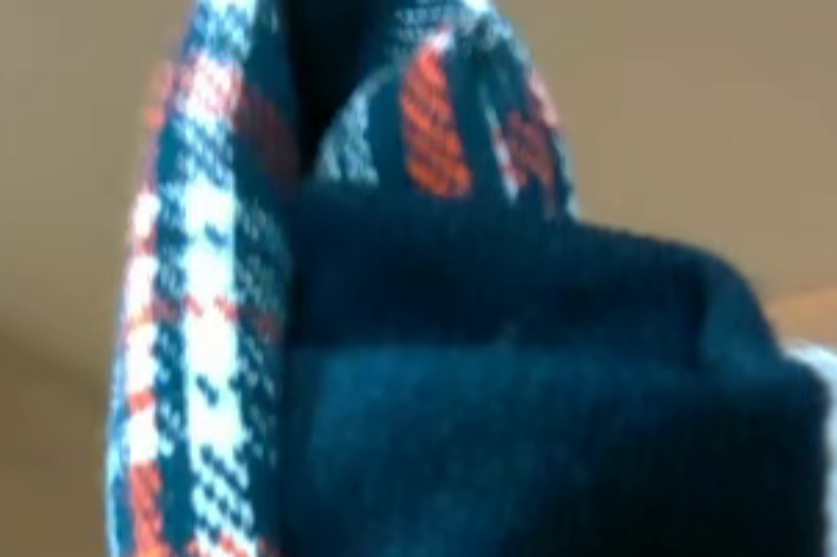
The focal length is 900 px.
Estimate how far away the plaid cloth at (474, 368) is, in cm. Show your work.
True size ≈ 4.8 cm
Edges: (115, 368), (799, 368)
Size in pixels = 799 - 115 = 684 px
Distance from the camera = focal length * true size / size in pixels = 900 * 4.8 / 684 = 6.3 cm
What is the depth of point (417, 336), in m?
0.066
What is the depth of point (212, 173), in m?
0.068
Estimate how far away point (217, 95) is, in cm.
6.9
